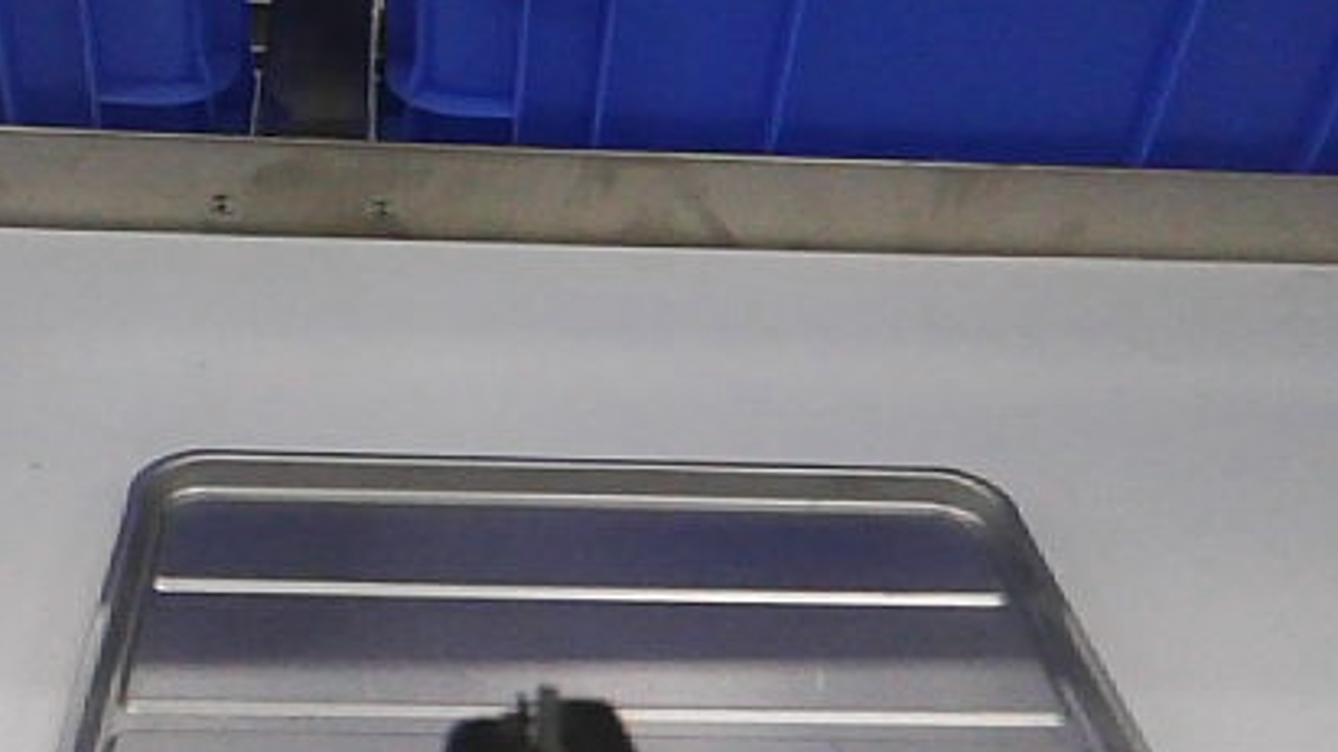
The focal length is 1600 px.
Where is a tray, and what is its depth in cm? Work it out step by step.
Location: (848, 665)
Edge pixels: (86, 668), (1102, 673)
Size in pixels = √((1102 − 86)² + (673 − 668)²) = 1016 px
Real size ≈ 23.9 cm
Distance = focal length × real size / size in pixels = 1600 × 23.9 / 1016 = 37.6 cm
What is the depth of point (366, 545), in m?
0.42
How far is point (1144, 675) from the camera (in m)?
0.40
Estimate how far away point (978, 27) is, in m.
0.56
